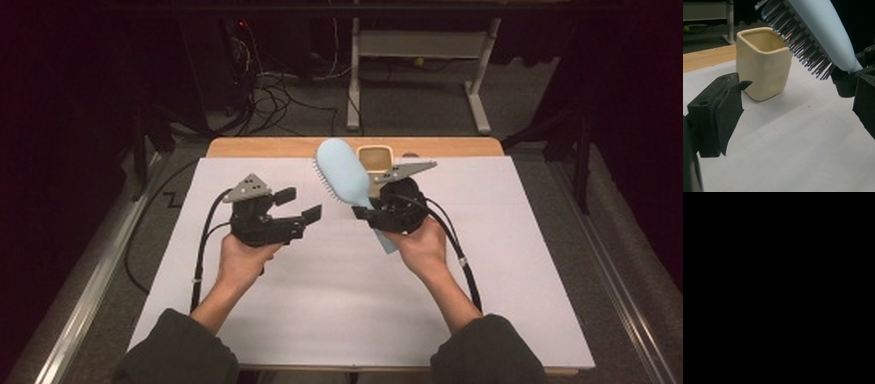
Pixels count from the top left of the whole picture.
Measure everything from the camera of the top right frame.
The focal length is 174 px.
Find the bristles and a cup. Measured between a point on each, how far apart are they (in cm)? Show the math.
Bristles: at (800, 38), depth ≈ 14.3 cm
Cup: at (764, 67), depth ≈ 27.4 cm
Offset in the image plane ≈ 4.8 cm
Depth offset = 27.4 - 14.3 = 13.1 cm
Distance = √(offset in the image plane² + depth offset²) = √(4.8² + 13.1²) = 14.0 cm
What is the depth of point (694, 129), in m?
0.071
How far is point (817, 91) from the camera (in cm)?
39.7
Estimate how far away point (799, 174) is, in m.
0.247
